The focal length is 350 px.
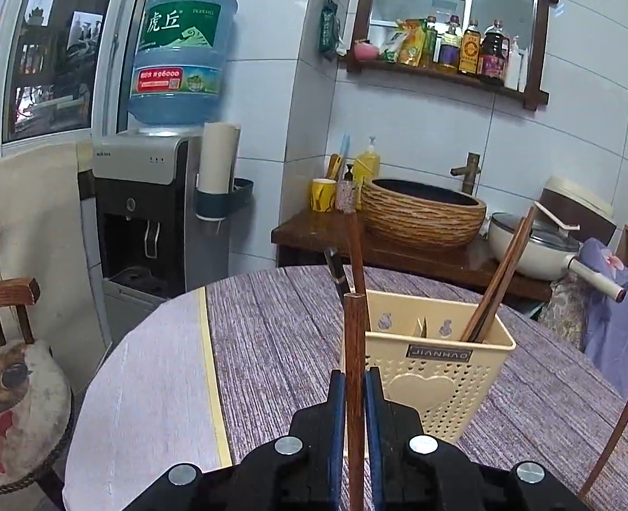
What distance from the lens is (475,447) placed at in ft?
1.007

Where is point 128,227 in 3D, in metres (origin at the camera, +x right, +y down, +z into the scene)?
(-0.516, -0.088, 0.858)

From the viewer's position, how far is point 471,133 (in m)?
1.113

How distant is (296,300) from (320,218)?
55.8 cm

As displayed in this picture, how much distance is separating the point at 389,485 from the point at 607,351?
946 mm

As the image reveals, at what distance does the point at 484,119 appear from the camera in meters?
1.080

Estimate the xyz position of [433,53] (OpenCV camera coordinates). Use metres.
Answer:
(0.385, -0.713, 0.998)

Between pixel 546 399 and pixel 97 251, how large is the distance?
44.17 inches

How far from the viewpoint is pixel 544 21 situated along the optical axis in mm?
842

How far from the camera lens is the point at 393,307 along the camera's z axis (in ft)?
1.001

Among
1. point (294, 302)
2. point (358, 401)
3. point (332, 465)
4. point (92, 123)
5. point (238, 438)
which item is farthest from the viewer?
point (92, 123)

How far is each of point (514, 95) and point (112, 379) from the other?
1325mm

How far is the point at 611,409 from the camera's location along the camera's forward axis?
1.118 ft

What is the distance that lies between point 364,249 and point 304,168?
39.0 centimetres

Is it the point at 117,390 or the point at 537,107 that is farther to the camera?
the point at 537,107

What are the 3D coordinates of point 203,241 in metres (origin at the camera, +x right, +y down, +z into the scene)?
(-0.304, -0.042, 0.917)

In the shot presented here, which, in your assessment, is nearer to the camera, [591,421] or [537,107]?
[591,421]

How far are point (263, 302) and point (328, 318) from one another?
0.368 feet

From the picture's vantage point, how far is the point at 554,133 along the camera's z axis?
1.004m

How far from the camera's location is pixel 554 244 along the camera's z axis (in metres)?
0.740

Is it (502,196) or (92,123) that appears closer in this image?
(92,123)

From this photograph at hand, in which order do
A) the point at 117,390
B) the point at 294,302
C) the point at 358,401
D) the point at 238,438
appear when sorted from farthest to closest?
the point at 294,302 → the point at 117,390 → the point at 238,438 → the point at 358,401

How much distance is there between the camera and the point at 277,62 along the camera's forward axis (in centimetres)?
85.3
